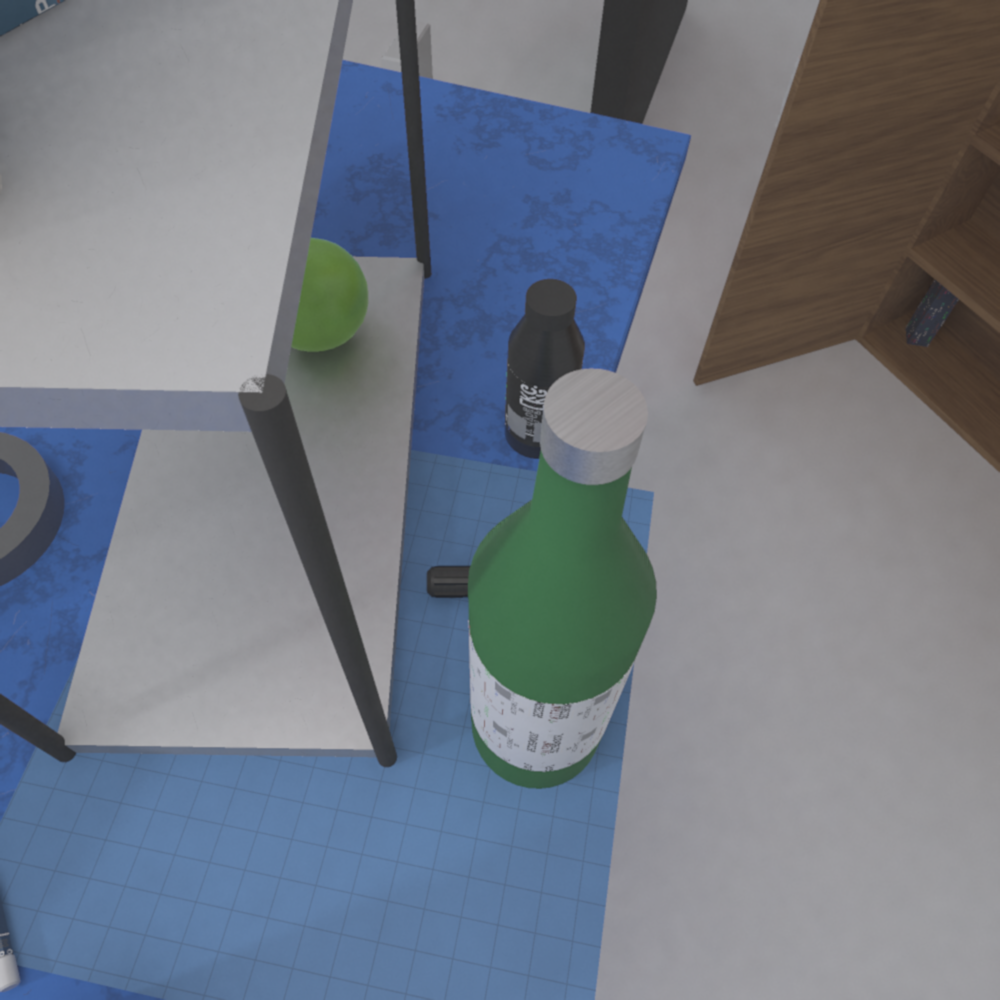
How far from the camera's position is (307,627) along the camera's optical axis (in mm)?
515

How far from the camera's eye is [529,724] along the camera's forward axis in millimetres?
385

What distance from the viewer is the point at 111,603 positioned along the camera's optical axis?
520mm

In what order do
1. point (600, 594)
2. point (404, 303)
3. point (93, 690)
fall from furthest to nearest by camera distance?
point (404, 303) > point (93, 690) > point (600, 594)

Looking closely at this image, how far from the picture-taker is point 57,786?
0.480 meters

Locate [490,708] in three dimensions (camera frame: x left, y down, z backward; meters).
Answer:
(0.004, 0.097, -0.399)

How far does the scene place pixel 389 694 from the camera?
0.496 meters

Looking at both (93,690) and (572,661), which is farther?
(93,690)

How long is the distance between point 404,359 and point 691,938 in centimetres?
93.4

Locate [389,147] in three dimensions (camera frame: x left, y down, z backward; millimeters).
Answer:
(100, -318, -776)

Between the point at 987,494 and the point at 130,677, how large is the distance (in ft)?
4.954

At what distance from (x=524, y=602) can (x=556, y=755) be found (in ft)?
0.478

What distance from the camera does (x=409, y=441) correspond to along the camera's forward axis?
1.934 ft

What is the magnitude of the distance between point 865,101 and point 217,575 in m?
1.119

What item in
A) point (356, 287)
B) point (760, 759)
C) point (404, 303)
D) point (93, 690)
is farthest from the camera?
point (760, 759)

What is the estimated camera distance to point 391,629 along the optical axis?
1.690ft

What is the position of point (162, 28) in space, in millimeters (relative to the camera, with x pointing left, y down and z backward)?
(112, -157, -286)

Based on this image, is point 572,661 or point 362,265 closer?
point 572,661

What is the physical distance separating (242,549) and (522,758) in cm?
22.6

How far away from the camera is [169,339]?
0.215m

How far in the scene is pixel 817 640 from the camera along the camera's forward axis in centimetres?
138.6

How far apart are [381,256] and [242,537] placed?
0.281m

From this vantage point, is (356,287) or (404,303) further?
(404,303)
